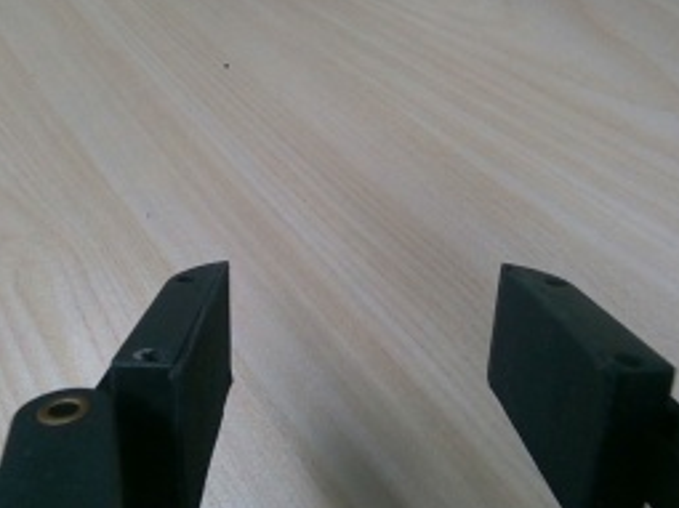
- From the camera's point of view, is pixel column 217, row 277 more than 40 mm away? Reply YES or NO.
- YES
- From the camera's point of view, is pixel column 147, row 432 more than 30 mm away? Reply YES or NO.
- YES
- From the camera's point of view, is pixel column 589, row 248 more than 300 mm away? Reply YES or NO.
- NO
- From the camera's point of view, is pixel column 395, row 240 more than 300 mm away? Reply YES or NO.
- NO
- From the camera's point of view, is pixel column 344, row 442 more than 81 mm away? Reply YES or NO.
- YES
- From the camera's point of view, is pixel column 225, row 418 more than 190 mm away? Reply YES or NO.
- NO
